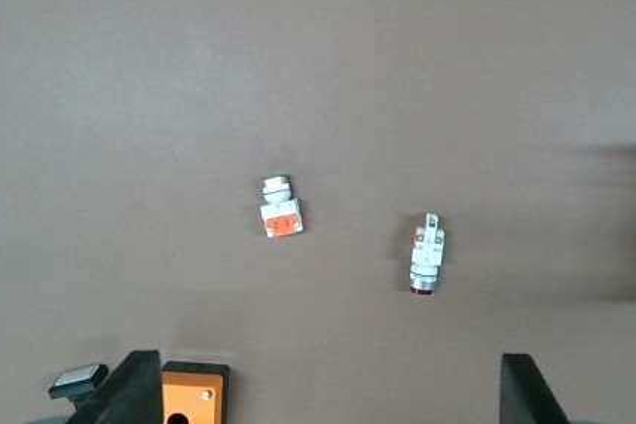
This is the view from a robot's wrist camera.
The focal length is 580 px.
Q: Rotate the picture so its right edge becomes the top. Is the orange-red block located at 281,212 now above or below the red button located at 425,256? Answer in JSON.
A: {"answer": "below"}
Q: Setting something down next to the red button located at 425,256 but not between the red button located at 425,256 and the orange-red block located at 281,212, which side of the red button located at 425,256 should it go, left or right? Answer in JSON.
A: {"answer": "right"}
